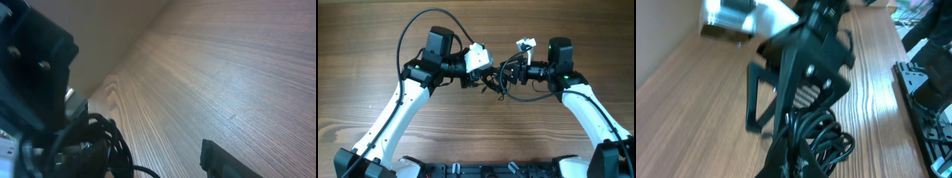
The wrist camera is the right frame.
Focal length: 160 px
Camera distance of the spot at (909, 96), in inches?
It's about 15.7 inches away.
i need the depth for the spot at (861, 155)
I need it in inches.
13.3 inches.
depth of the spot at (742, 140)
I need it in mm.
Depth: 358 millimeters.
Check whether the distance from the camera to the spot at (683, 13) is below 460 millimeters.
No
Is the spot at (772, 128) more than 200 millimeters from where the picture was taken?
Yes
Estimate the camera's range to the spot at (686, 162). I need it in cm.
Close to 33.0 centimeters.
